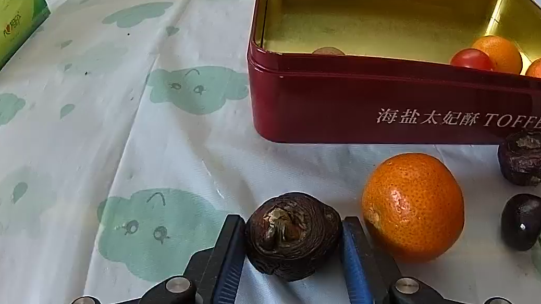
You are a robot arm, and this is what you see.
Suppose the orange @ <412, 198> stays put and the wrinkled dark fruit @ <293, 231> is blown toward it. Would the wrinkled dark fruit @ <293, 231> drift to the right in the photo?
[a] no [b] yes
b
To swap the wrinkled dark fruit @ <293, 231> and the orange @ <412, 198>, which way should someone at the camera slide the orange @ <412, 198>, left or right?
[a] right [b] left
b
